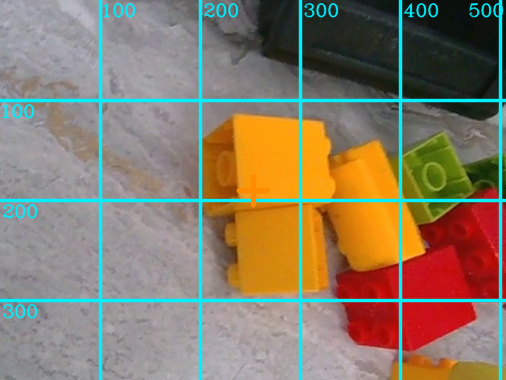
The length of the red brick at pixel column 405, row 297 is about 2 inches.
